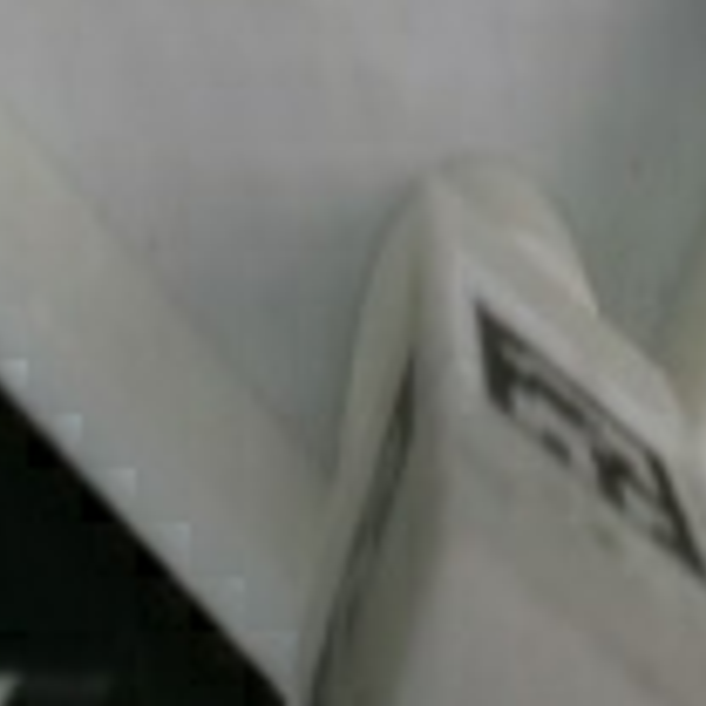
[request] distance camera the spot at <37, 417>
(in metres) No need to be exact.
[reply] 0.12 m
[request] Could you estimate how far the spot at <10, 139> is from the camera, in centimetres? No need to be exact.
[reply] 14 cm
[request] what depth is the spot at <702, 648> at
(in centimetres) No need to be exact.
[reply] 7 cm
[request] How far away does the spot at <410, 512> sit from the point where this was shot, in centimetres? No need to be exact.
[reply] 7 cm
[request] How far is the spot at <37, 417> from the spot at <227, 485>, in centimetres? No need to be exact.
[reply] 2 cm
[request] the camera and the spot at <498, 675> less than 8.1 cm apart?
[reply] Yes
